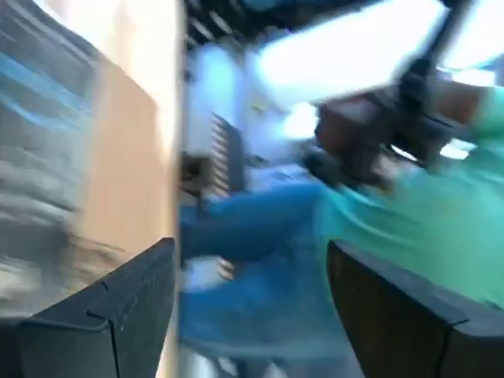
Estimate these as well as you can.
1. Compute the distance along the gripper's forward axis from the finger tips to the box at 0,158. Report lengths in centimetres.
13 cm from the fingertips.
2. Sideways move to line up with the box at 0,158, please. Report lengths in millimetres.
159 mm to the left to line up with the box at 0,158.
